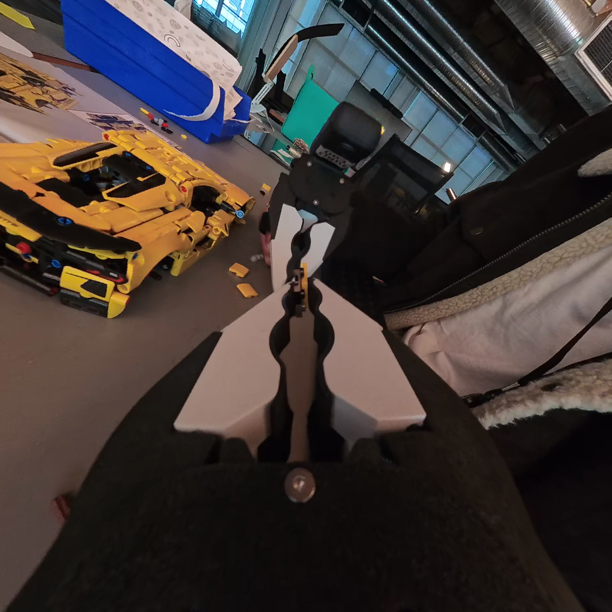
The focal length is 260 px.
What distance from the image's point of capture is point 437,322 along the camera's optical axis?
0.382m

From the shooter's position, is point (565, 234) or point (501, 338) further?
point (501, 338)

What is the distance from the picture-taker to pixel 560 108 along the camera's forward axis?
3950mm

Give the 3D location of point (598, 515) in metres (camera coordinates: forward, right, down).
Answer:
(0.156, 0.178, 0.127)

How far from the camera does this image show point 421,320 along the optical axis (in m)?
0.391

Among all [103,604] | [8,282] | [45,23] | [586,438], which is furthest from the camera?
[45,23]

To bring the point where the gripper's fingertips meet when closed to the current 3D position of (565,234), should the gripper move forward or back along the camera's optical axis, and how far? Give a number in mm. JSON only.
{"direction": "forward", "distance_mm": 105}

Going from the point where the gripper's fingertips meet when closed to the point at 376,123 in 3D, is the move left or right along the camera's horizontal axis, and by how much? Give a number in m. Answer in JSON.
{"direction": "right", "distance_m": 0.057}

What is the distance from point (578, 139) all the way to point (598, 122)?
2.2 centimetres

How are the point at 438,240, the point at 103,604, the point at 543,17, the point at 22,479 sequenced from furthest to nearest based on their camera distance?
the point at 543,17, the point at 438,240, the point at 22,479, the point at 103,604

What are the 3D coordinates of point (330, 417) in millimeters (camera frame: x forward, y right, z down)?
(73, 7, 32)

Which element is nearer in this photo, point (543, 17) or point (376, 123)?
point (376, 123)

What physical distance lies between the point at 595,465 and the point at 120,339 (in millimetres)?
317

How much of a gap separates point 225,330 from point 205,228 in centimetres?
16.5

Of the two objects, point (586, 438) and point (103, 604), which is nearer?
point (103, 604)

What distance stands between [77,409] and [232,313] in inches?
4.86

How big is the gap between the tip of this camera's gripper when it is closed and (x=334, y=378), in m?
0.085

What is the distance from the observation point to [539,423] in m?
0.202

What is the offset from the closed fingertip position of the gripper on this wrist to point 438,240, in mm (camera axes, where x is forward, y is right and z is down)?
(227, 196, -82)

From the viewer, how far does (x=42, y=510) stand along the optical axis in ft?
0.327

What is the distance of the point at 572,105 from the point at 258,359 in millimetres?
6146

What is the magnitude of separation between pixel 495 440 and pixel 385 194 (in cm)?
136.3

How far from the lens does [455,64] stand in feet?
14.781

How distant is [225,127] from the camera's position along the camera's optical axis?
52.5 centimetres

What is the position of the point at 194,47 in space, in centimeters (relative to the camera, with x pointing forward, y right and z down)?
(53.6, -23.3, -54.1)

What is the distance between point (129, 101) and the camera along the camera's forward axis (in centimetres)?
44.9

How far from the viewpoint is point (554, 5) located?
235.3 cm
